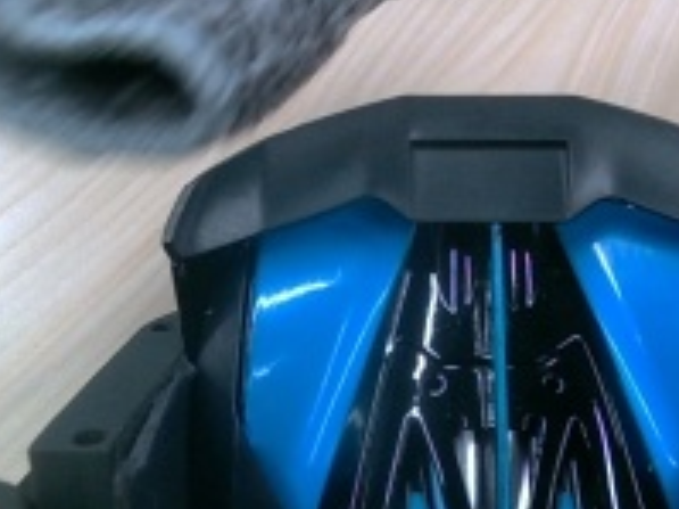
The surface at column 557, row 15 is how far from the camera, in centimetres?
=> 34.9 centimetres
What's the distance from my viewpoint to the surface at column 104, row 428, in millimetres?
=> 69 millimetres
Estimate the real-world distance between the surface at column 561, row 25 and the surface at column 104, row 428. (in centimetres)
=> 32.6 centimetres
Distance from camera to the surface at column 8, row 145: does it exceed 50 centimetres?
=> Nope
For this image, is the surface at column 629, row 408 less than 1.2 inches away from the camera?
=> Nope
